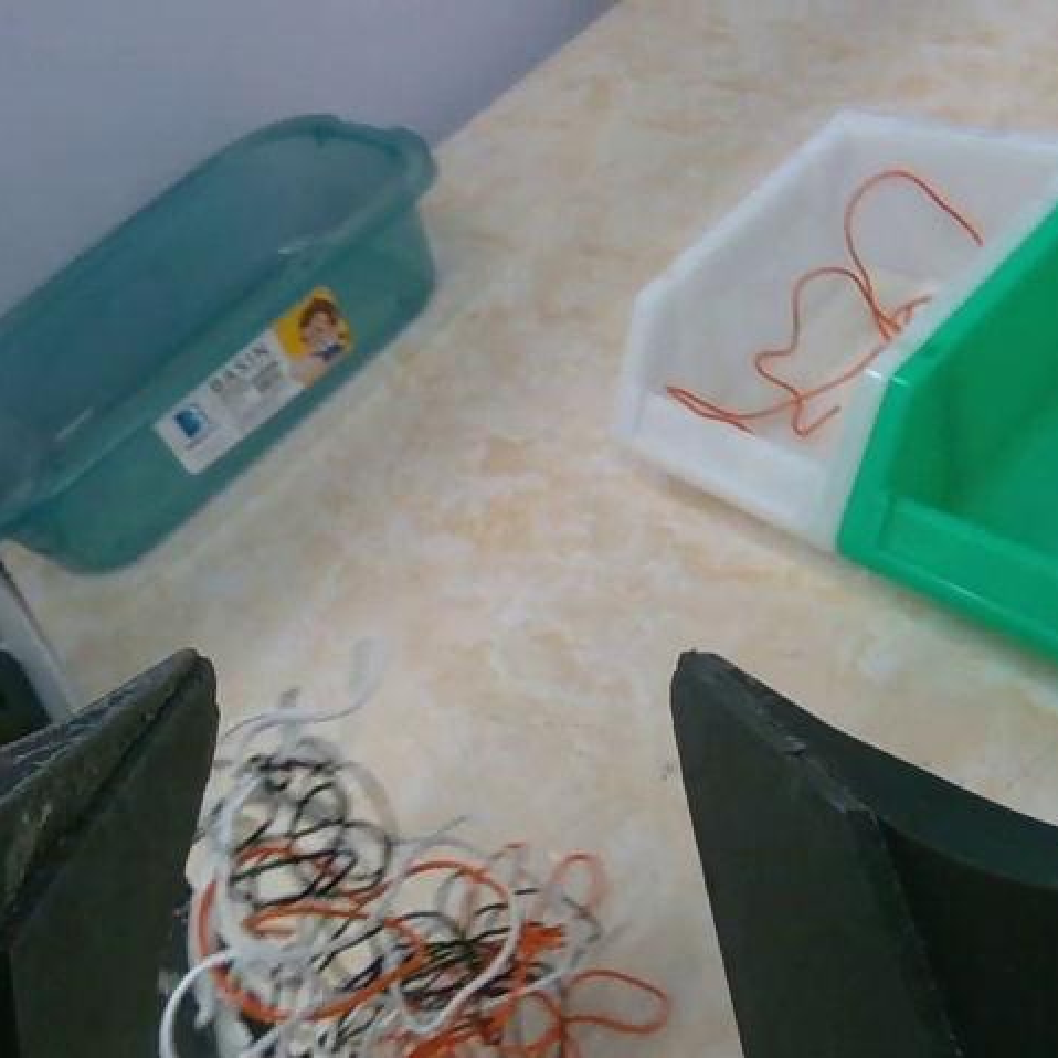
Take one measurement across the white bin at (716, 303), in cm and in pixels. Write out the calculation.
True size ≈ 18.6 cm
Edges: (694, 483), (938, 125)
Size in pixels = sqrt((938 - 694)^2 + (483 - 125)^2) = 433 px
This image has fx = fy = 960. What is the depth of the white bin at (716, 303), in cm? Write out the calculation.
Distance = focal length * true size / size in pixels = 960 * 18.6 / 433 = 41.2 cm
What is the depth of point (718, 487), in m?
0.388
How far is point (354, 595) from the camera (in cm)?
47.6
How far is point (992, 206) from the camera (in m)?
0.398
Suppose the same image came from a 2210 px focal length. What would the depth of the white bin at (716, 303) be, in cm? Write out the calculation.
Distance = focal length * true size / size in pixels = 2210 * 18.6 / 433 = 94.9 cm
